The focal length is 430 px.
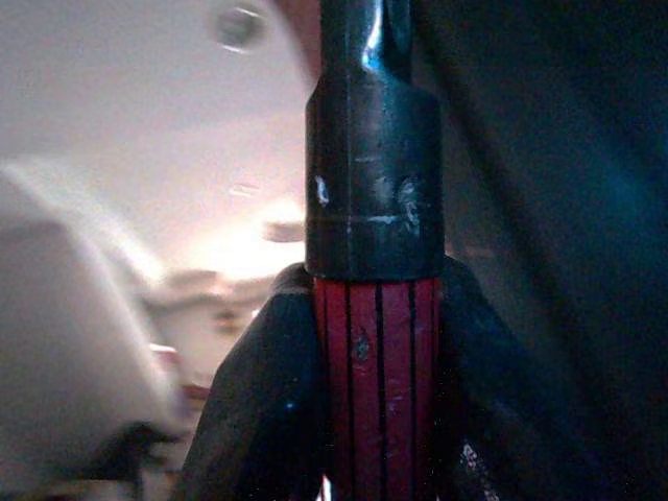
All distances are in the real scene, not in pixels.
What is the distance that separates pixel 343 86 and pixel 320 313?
3.5cm

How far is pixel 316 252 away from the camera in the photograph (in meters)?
0.067

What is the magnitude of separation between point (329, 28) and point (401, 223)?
1.27 inches

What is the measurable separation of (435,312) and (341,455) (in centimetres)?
2.7

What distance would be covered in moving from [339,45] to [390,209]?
0.026 m

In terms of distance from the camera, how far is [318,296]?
0.220ft

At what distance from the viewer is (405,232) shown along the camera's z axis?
0.062 metres

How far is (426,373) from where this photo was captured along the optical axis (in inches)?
2.54

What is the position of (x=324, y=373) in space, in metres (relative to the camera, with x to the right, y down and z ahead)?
(-0.002, 0.019, 0.065)

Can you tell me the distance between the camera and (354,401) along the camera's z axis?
0.212 feet

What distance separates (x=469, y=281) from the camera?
0.239 feet

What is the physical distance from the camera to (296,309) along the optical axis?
6.7 cm

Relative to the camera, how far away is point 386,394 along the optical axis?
6.4 cm

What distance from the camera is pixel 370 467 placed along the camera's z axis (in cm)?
6.5

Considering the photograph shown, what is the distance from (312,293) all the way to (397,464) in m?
0.029

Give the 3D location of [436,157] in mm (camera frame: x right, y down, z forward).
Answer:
(15, -14, 66)

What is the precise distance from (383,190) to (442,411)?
1.34 inches

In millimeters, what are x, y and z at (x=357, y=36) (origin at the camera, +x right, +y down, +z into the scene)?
(3, -32, 63)
